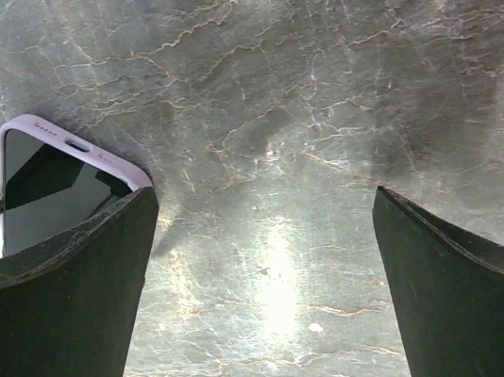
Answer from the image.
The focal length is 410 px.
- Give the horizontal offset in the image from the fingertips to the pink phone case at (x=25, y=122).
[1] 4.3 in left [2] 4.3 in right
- 1
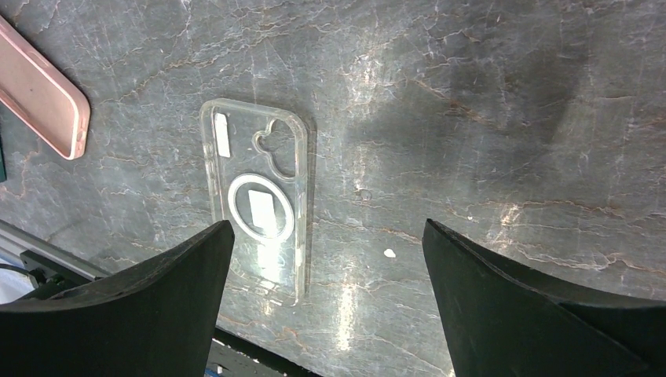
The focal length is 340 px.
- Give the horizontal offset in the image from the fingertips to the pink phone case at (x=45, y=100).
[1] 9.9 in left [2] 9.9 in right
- 1
